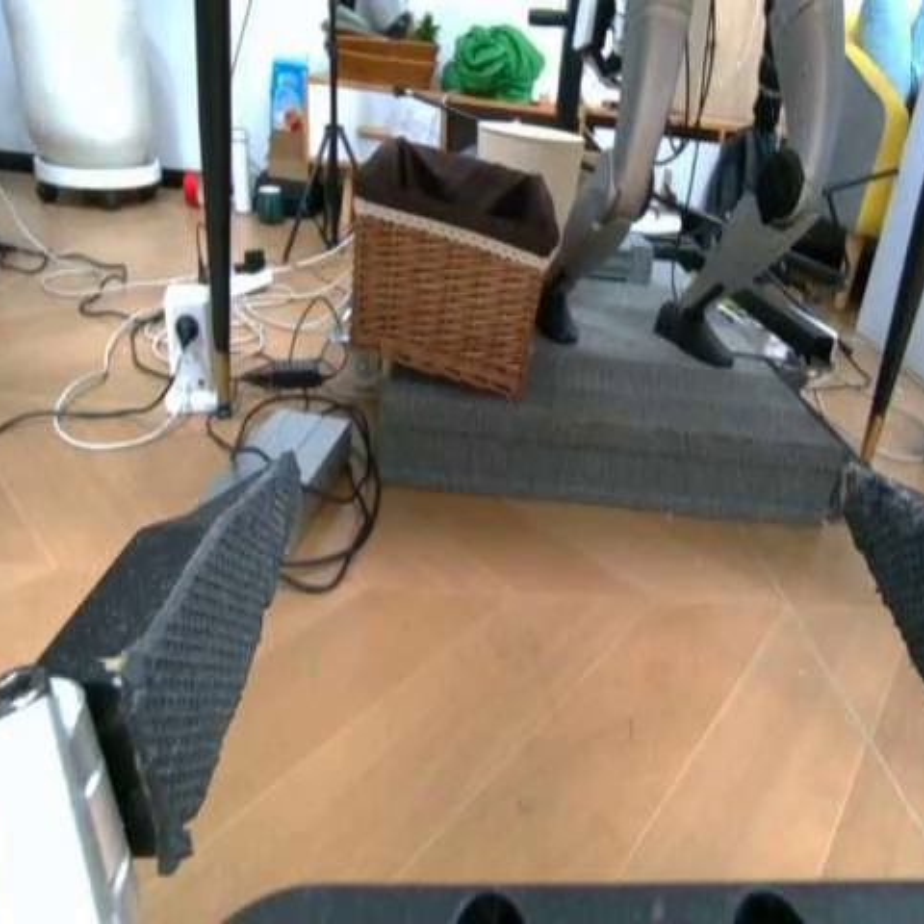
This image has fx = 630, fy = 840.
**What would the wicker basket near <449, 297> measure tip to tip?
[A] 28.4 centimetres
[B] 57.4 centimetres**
[A] 28.4 centimetres

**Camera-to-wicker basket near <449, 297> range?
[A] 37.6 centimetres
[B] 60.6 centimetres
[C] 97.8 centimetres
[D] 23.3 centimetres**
[C] 97.8 centimetres

